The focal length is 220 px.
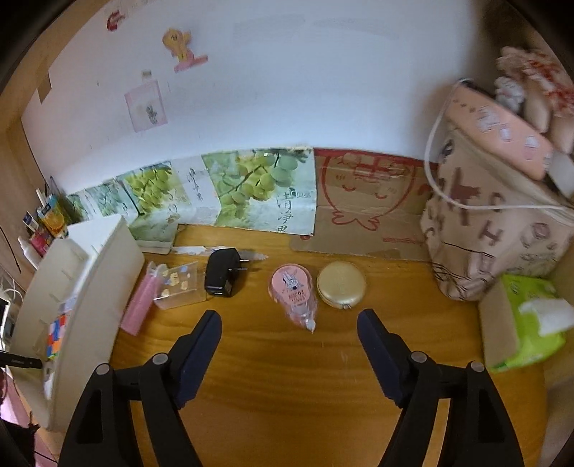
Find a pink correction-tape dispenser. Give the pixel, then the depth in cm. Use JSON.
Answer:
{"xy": [292, 291], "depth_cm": 22.7}

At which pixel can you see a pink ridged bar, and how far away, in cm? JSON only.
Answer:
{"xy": [138, 305], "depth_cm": 22.4}

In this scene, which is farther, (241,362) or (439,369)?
(241,362)

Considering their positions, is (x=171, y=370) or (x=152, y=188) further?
(x=152, y=188)

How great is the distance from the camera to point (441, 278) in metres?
0.22

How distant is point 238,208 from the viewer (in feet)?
1.14

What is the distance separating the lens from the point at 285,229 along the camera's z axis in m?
0.31

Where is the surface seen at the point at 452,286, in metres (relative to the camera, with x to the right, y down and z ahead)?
(0.184, 0.037, 0.199)

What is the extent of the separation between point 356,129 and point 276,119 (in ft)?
0.32

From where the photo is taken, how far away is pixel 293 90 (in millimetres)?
201

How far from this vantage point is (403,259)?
25.6cm

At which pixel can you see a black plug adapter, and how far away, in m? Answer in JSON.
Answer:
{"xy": [222, 275], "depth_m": 0.240}

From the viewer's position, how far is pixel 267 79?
0.631 feet

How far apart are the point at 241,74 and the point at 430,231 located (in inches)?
12.24

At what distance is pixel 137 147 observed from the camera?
269 millimetres

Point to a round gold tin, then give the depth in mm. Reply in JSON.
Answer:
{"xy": [341, 285], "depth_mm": 227}

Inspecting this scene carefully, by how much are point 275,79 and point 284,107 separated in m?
0.04

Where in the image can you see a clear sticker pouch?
(178, 286)

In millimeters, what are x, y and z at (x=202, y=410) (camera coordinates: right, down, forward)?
(-86, 154, 164)

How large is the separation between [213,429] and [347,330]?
169 millimetres

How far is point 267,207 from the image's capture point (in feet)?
1.11

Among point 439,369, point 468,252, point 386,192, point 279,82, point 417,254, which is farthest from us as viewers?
point 386,192

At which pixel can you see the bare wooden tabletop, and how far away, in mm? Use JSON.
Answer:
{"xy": [287, 395], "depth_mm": 174}
